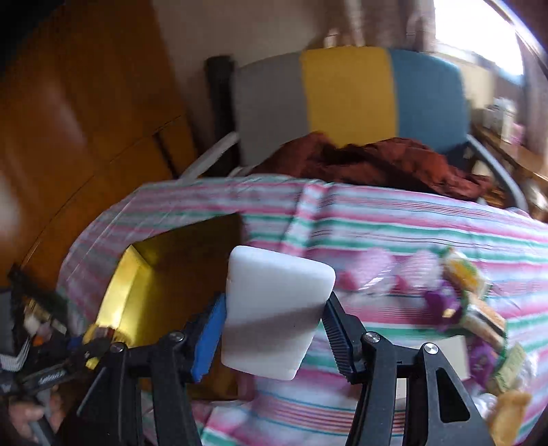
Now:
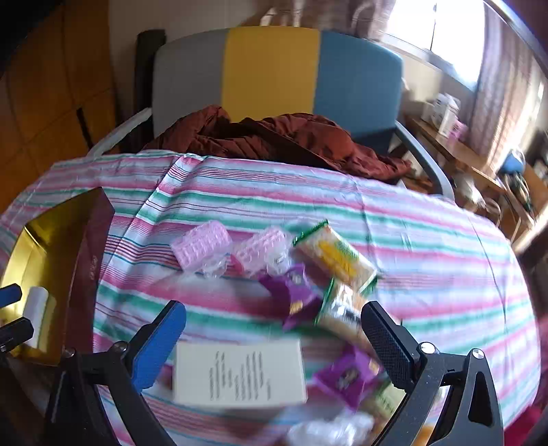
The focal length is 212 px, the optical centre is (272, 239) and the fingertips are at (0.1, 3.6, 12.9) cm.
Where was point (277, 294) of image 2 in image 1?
[433, 305]
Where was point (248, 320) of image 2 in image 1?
[413, 328]
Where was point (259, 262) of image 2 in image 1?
[422, 280]
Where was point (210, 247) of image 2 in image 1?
[380, 270]
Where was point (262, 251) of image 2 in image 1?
[424, 271]
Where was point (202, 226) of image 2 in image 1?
[368, 252]
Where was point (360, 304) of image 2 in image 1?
[484, 308]
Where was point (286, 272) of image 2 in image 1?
[439, 287]
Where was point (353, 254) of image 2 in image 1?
[473, 269]
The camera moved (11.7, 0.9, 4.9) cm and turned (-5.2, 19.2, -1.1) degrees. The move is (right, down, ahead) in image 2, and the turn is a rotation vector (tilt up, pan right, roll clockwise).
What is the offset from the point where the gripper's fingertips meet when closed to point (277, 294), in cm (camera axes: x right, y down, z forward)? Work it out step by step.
In image 1: (433, 305)
Lens distortion: too large to triangulate
Depth: about 20.6 cm
Right of the camera = (x - centre x) * depth / focal length = (277 - 272) * 20.6 / 212 = 0.5 cm
Down from the camera = (y - centre y) * depth / focal length = (294 - 239) * 20.6 / 212 = 5.3 cm
From the fingertips = (right, down, depth) - fingertips = (0.5, 5.3, 20.6) - (0.1, 3.6, 12.9) = (0.4, 1.7, 7.7) cm
If I closed now, would that point be between the fingertips? no
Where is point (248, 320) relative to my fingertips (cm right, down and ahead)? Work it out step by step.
In image 1: (413, 328)
Lens distortion: too large to triangulate
Depth: about 20.5 cm
Right of the camera: about -2.5 cm
Down from the camera: about 8.3 cm
From the fingertips = (right, down, depth) - fingertips = (-2.5, 8.3, 20.5) - (0.1, 3.6, 12.9) = (-2.6, 4.7, 7.6) cm
If I closed now, would that point be between the fingertips? no
